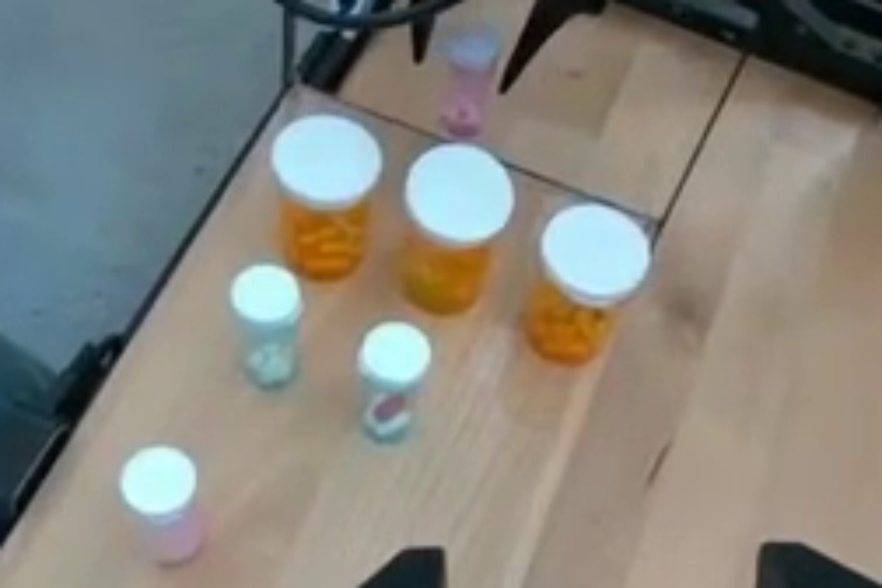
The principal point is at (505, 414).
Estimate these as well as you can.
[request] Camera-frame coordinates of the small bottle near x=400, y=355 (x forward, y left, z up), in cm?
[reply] (44.3, 4.2, 1.9)
